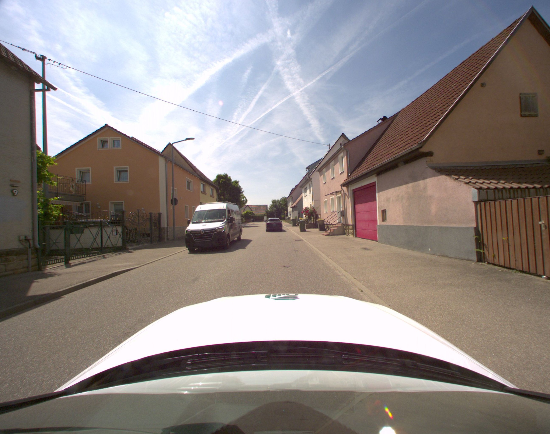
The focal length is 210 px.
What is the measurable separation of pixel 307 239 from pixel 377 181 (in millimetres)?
5436

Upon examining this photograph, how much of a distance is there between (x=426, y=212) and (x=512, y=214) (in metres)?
2.58

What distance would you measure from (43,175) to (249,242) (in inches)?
354

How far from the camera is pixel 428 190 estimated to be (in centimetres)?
688

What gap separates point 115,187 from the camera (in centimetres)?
1499

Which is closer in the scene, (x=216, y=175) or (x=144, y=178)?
(x=144, y=178)

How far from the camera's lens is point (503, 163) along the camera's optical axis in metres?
7.11

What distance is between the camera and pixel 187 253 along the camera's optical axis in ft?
32.1

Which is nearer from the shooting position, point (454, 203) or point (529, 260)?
point (529, 260)

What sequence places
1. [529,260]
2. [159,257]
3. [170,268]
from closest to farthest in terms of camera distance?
[529,260] → [170,268] → [159,257]

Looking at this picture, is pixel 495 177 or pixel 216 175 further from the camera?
pixel 216 175

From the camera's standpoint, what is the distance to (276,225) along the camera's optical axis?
20768 mm

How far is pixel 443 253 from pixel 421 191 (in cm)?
217

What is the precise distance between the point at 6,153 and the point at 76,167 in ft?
35.8

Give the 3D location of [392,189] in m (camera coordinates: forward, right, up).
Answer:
(8.84, 4.88, 1.11)

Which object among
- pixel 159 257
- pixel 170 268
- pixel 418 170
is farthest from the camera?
pixel 159 257

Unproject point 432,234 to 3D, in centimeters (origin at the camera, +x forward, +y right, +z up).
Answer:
(672, 503, -60)

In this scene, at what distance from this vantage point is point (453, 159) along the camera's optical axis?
23.1 feet

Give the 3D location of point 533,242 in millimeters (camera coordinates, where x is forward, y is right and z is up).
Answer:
(4042, 5003, -524)

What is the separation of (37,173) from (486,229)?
13.7m

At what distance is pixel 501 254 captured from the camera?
187 inches

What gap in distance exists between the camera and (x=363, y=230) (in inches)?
473

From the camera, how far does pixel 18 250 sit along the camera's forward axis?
645cm
